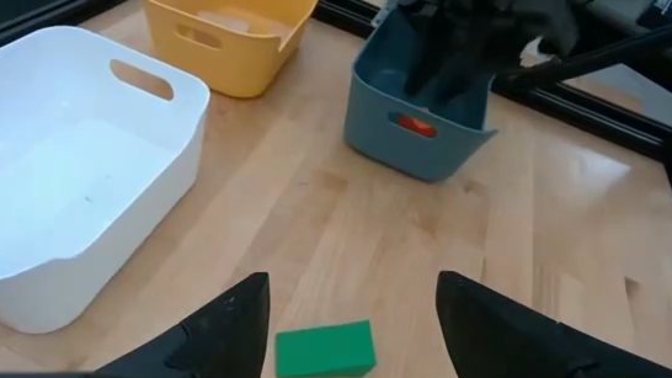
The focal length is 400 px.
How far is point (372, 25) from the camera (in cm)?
55.3
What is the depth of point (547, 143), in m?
0.500
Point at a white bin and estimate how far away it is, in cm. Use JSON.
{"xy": [40, 185], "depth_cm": 29.8}
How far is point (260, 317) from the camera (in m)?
0.091
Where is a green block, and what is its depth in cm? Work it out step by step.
Location: (325, 351)
Edge pixels: (276, 359), (374, 346)
Span in the image = sqrt((374 - 276)^2 + (359 - 346)^2) = 99 px
Real span ≈ 6.4 cm
Distance = focal length * real span / span in the image = 400 * 6.4 / 99 = 25.9 cm
